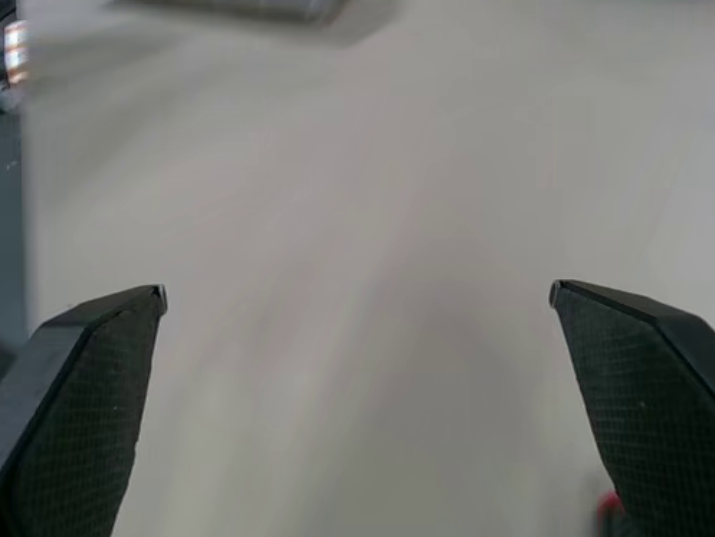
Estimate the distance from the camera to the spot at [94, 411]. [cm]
7.1 centimetres
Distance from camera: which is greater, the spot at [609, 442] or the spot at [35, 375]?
the spot at [609, 442]
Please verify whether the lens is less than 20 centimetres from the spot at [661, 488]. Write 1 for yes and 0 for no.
1
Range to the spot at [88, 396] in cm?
6.9 centimetres
